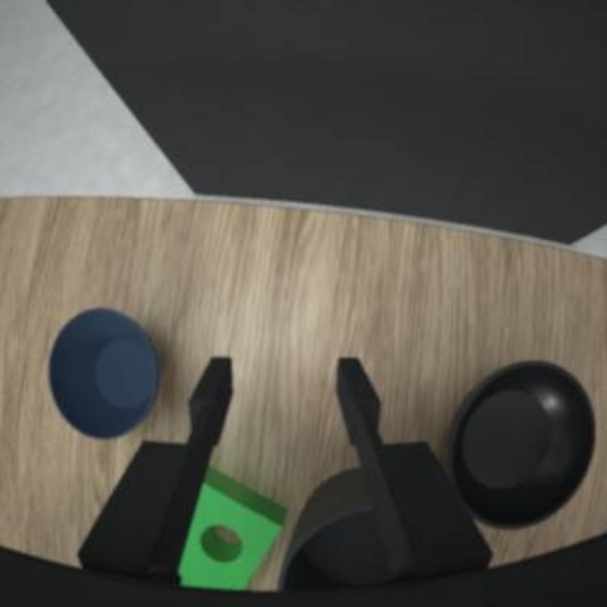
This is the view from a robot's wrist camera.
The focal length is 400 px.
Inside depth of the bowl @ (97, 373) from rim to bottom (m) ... 0.034
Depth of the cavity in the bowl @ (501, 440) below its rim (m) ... 0.029
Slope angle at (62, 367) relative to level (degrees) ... 72
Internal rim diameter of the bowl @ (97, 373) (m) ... 0.080
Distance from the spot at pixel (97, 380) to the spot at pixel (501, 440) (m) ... 0.280
